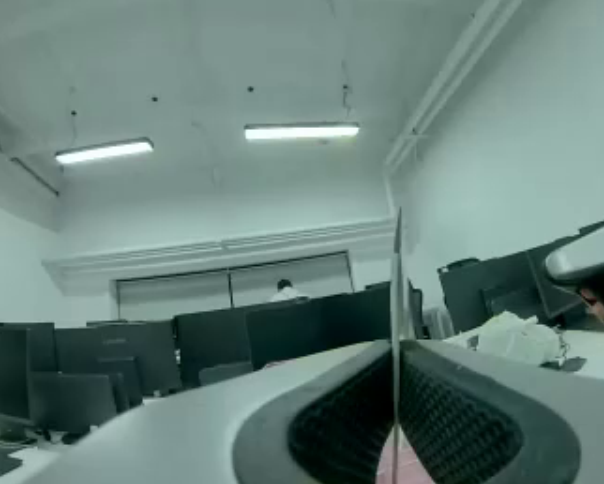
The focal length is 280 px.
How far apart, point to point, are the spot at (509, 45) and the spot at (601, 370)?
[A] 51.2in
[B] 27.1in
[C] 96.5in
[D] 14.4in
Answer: [C]
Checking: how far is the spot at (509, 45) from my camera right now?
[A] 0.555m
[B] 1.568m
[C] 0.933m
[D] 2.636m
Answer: [B]
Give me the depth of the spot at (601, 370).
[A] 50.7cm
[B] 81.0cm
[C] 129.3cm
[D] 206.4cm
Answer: [A]
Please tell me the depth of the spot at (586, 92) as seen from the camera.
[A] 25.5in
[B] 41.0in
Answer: [B]
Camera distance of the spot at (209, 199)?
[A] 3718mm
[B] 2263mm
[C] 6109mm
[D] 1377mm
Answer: [A]
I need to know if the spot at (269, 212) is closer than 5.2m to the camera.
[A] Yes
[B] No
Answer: [A]
